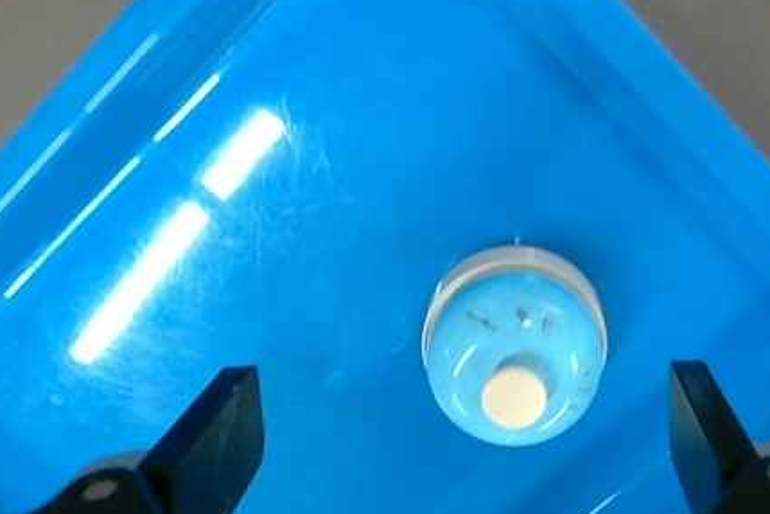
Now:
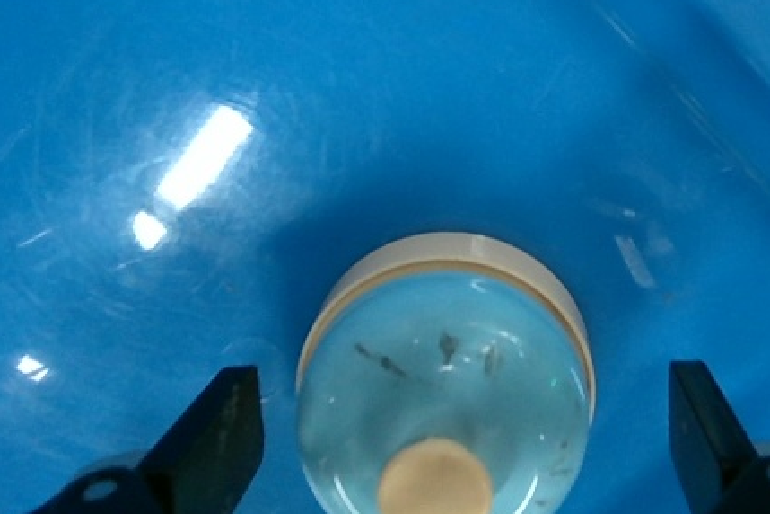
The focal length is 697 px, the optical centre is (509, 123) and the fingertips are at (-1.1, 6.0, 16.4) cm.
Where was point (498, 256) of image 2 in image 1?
[543, 260]
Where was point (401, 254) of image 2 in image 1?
[487, 259]
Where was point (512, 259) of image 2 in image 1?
[552, 261]
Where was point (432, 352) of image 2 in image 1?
[512, 317]
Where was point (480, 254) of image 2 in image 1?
[533, 259]
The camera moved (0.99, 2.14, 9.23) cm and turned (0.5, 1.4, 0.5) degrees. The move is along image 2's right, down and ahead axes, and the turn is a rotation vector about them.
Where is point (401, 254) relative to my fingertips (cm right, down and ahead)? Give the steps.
Same point in image 1: (487, 259)
Lens distortion: small
With the camera's turn undone = (487, 259) rotated by (-0.5, -1.4, -0.5) degrees = (471, 266)
Disparity in x = 471 − 401 = 70 px
Pixels from centre = 471 − 509 = -38 px
Depth = (focal length × move right − pixels from centre × move ahead) / disparity = (697 × 0.99 − (-38) × 9.23) / 70 = (690.03 − (-350.74)) / 70 = 1040.77 / 70 = 14.9 cm
Right of the camera = (x − centre x) × depth / focal length = (401 − 509) × 14.9 / 697 = -2.3 cm
Down from the camera = (y − centre y) × depth / focal length = (254 − 123) × 14.9 / 697 = 2.8 cm
Offset = (right, down, depth) − fingertips = (-2.3, 2.8, 14.9) − (-1.1, 6.0, 16.4) = (-1.2, -3.2, -1.5) cm
Between the fingers? no
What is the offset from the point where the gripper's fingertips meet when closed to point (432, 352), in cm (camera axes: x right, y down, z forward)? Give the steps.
Same point in image 1: (512, 317)
Lens distortion: small
With the camera's turn undone = (512, 317) rotated by (-0.5, -1.4, -0.5) degrees = (497, 324)
Disparity in x = 497 − 432 = 65 px
Pixels from centre = 497 − 509 = -12 px
Depth = (focal length × move right − pixels from centre × move ahead) / disparity = (697 × 0.99 − (-12) × 9.23) / 65 = (690.03 − (-110.76)) / 65 = 800.79 / 65 = 12.3 cm
Right of the camera = (x − centre x) × depth / focal length = (432 − 509) × 12.3 / 697 = -1.4 cm
Down from the camera = (y − centre y) × depth / focal length = (352 − 123) × 12.3 / 697 = 4.0 cm
Offset = (right, down, depth) − fingertips = (-1.4, 4.0, 12.3) − (-1.1, 6.0, 16.4) = (-0.3, -2.0, -4.1) cm
Between the fingers? no
